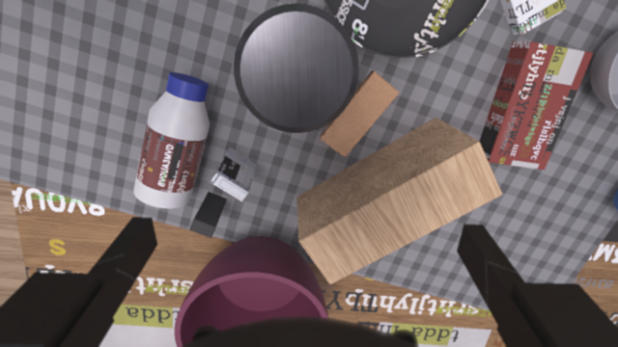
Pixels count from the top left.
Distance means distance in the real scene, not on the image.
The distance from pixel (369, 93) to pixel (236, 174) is 13 cm.
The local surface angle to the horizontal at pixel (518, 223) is 0°.
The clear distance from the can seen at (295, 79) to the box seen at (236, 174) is 6 cm.
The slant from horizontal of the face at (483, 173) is 0°.
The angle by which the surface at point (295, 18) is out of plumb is 90°.
